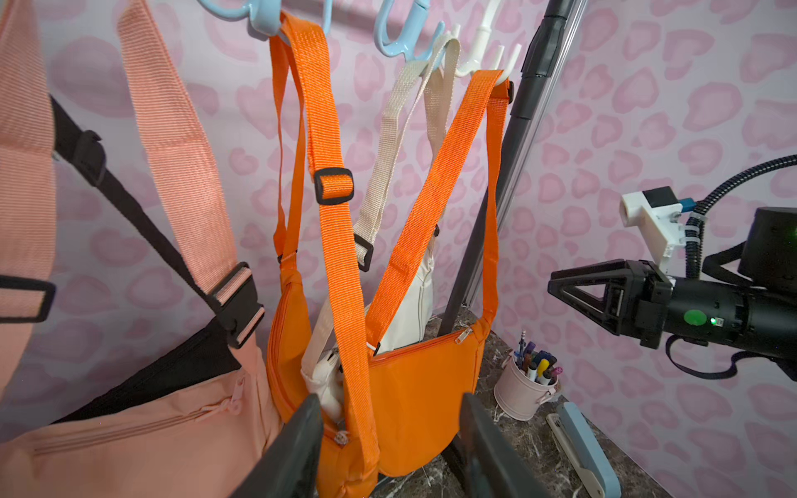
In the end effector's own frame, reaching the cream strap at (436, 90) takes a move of 0.043 meters right, 0.094 meters up and 0.235 meters forward.
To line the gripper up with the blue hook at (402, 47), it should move 0.012 meters right and 0.125 meters up.
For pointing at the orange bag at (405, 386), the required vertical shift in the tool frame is down.
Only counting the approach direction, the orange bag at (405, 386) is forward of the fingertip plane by 0.241 meters.
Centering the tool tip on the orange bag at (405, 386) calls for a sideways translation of 0.024 meters right.
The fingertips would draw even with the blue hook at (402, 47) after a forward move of 0.234 meters.
